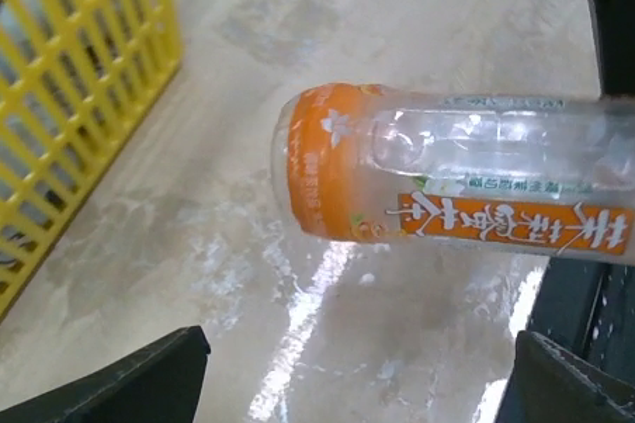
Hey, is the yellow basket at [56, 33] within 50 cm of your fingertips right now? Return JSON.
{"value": true}

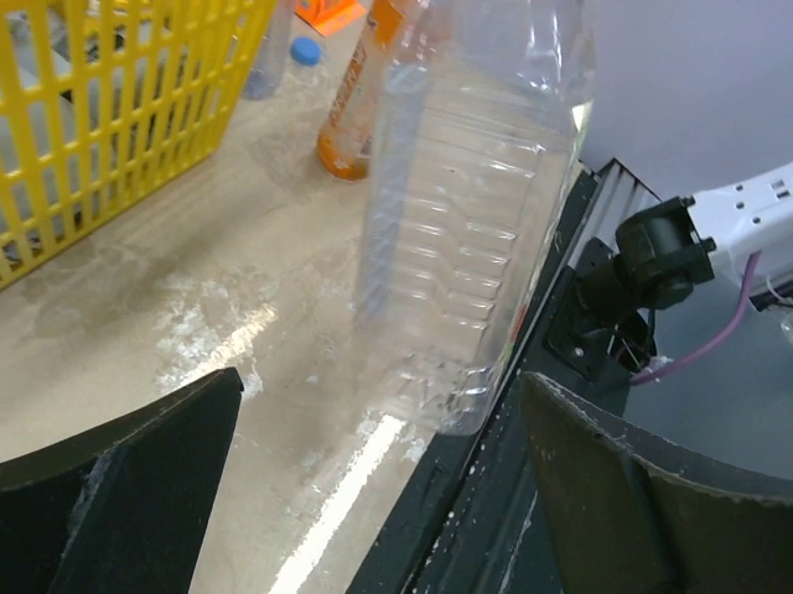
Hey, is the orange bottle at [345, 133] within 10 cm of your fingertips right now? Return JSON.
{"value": false}

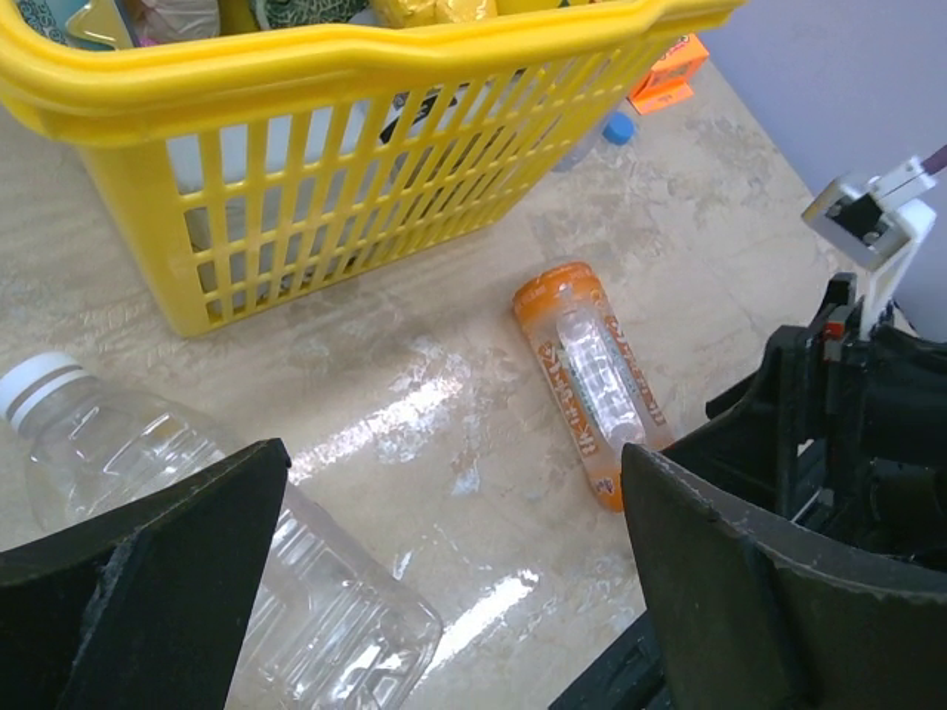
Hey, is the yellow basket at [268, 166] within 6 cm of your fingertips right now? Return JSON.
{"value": false}

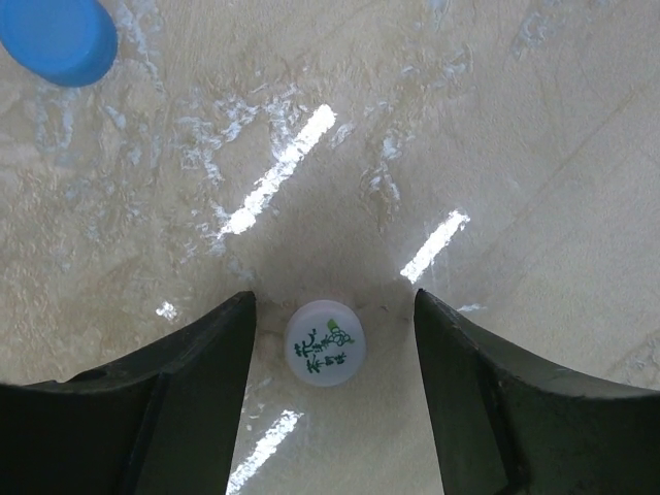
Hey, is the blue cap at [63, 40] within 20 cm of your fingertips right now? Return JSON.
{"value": true}

